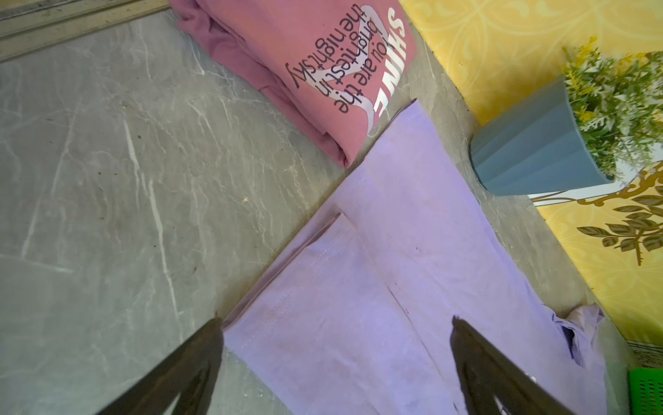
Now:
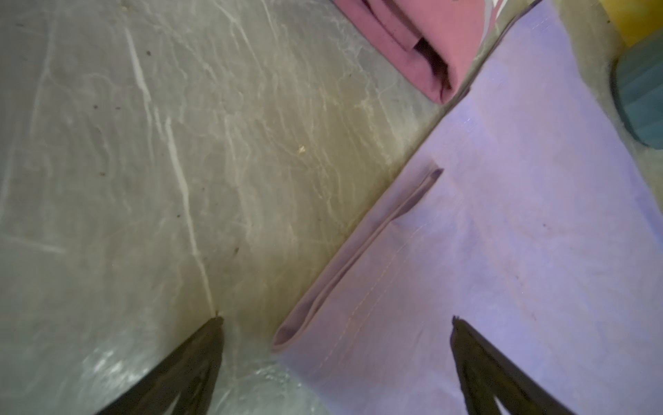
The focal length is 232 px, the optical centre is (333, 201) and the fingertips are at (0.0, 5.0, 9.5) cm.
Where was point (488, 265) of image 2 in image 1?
[370, 276]
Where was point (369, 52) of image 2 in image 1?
[296, 133]
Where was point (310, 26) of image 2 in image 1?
[255, 117]
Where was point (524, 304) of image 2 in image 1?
[400, 302]
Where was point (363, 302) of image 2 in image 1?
[283, 302]
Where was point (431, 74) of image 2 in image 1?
[338, 149]
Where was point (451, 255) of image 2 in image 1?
[346, 269]
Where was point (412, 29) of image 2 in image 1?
[320, 126]
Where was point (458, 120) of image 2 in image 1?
[356, 179]
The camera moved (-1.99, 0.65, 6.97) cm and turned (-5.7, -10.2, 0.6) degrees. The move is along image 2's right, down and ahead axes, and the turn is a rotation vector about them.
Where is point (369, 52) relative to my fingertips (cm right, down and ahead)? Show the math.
Same point in image 1: (296, 133)
Lens distortion: small
With the camera's turn undone = (296, 133) rotated by (5.7, 10.2, -0.6) degrees = (336, 108)
Parallax in y = 108 - 52 = 56 px
Pixels from centre = 108 - 201 = -93 px
Depth = (focal length · move down - pixels from centre · move ahead) / parallax = (232 · 0.65 - (-93) · 6.97) / 56 = (150.8 - (-648.21)) / 56 = 799.01 / 56 = 14.3 cm
Right of the camera ≈ 2.2 cm
Down from the camera ≈ -8.6 cm
Offset = (right, down, depth) - fingertips = (2.2, -8.6, 14.3) - (0.0, 5.0, 9.5) = (2.2, -13.6, 4.8) cm
Between the fingers? no
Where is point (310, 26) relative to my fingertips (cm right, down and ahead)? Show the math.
Same point in image 1: (255, 117)
Lens distortion: small
With the camera's turn undone = (255, 117) rotated by (5.7, 10.2, -0.6) degrees = (296, 95)
Parallax in y = 95 - 26 = 69 px
Pixels from centre = 95 - 201 = -106 px
Depth = (focal length · move down - pixels from centre · move ahead) / parallax = (232 · 0.65 - (-106) · 6.97) / 69 = (150.8 - (-738.82)) / 69 = 889.62 / 69 = 12.9 cm
Right of the camera ≈ -1.3 cm
Down from the camera ≈ -9.1 cm
Offset = (right, down, depth) - fingertips = (-1.3, -9.1, 12.9) - (0.0, 5.0, 9.5) = (-1.3, -14.1, 3.4) cm
Between the fingers? no
